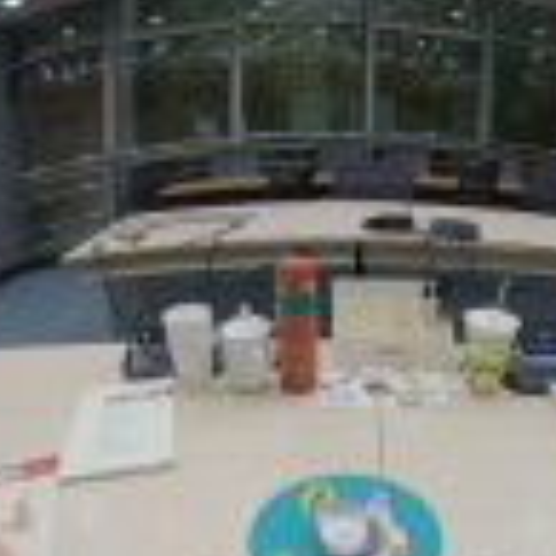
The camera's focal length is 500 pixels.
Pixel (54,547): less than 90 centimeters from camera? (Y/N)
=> Y
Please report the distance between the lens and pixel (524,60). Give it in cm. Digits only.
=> 489.9
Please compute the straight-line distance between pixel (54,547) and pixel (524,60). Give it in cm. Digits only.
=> 605.8
